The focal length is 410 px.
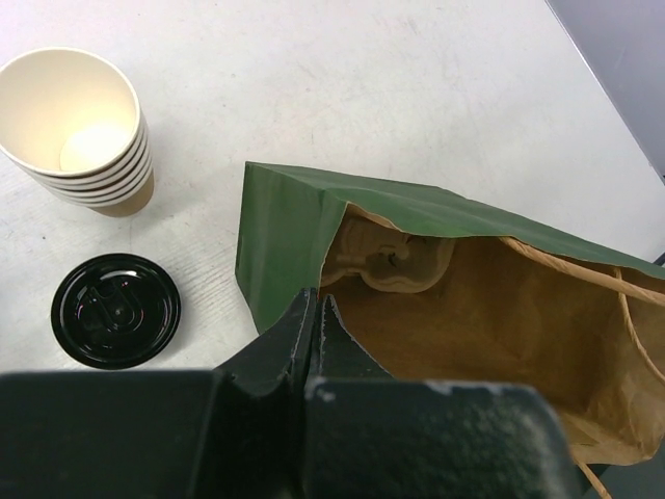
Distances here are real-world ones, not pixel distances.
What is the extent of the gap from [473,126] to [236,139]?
0.30m

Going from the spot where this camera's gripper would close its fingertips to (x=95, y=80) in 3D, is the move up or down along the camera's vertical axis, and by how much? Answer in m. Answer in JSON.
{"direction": "up", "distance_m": 0.132}

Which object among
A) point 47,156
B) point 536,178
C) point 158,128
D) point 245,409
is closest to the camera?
point 245,409

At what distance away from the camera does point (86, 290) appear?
12.20 inches

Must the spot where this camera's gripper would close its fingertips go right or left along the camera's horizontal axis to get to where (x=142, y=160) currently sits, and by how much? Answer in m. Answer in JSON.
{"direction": "left", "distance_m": 0.134}

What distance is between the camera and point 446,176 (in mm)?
505

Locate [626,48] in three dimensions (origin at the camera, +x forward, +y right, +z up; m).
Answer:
(0.610, 0.447, 0.311)

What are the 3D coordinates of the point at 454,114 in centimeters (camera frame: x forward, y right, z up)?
(52.4, 16.0, 17.9)

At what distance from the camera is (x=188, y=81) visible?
1.442ft

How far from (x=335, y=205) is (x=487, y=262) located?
26.7 cm

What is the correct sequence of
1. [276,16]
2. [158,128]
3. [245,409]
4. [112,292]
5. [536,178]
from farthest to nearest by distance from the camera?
[536,178], [276,16], [158,128], [112,292], [245,409]

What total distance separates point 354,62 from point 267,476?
51.5 centimetres

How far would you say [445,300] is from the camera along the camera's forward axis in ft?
1.34

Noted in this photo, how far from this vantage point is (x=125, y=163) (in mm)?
275

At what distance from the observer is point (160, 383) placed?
0.03m

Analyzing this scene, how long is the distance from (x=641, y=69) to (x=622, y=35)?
5.7 cm

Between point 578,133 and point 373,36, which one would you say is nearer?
point 373,36

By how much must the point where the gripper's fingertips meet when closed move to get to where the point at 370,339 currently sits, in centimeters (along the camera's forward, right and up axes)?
(19.0, 3.8, -5.3)

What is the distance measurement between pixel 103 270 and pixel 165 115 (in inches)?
7.66

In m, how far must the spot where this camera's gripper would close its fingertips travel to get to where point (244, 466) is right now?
0.10

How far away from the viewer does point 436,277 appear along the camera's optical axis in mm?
417

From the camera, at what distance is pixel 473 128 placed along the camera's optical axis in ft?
1.73

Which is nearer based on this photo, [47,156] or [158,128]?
[47,156]

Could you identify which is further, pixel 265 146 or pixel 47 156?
pixel 265 146

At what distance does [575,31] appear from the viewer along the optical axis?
0.65 meters

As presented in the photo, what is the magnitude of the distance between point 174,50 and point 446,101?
0.33m

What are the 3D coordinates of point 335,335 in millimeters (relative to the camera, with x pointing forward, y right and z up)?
(100, 1, -20)
